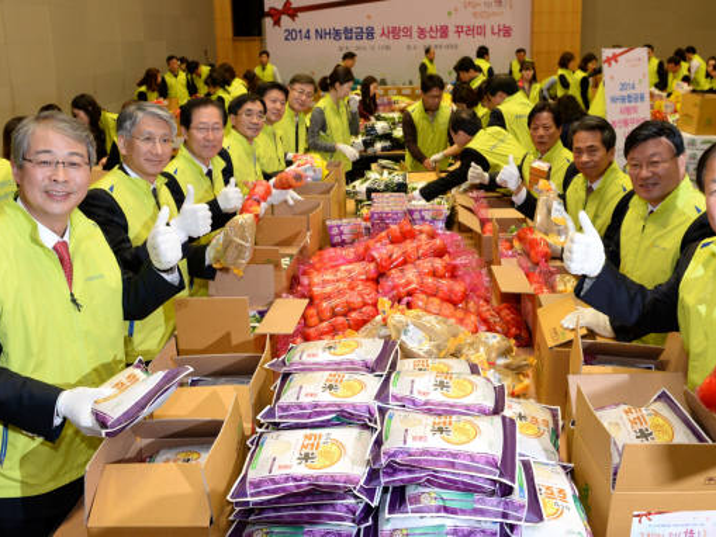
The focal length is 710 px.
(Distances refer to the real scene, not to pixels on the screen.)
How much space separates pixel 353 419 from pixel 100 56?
12297 mm

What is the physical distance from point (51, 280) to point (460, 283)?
1.95 meters

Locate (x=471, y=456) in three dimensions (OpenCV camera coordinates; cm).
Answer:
(26, 43, 159)

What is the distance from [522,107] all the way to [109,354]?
15.2 ft

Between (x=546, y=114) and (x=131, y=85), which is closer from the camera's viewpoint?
(x=546, y=114)

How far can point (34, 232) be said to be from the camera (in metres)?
2.04

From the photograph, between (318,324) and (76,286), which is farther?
(318,324)

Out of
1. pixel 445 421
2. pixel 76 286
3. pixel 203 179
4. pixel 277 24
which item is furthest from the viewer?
pixel 277 24

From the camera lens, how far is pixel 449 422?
1.73 meters

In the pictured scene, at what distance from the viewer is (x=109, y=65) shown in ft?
42.3

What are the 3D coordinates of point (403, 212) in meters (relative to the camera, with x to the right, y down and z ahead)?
(0.28, -0.34, 4.36)

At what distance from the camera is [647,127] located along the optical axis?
8.81 feet

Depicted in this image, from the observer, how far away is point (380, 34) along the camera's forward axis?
16.5m

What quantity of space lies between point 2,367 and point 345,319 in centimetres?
150

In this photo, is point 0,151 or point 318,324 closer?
point 318,324

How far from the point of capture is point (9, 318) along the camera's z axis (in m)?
1.94

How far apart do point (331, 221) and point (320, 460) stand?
9.45 feet

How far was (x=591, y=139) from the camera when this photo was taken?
3385mm

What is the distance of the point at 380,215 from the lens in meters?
4.37

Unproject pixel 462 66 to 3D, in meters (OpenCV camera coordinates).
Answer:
(1.24, -2.40, 8.36)

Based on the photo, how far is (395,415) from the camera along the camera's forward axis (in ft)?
5.85

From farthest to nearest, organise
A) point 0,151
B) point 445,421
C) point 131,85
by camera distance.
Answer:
point 131,85 > point 0,151 > point 445,421

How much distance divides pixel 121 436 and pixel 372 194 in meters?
3.28
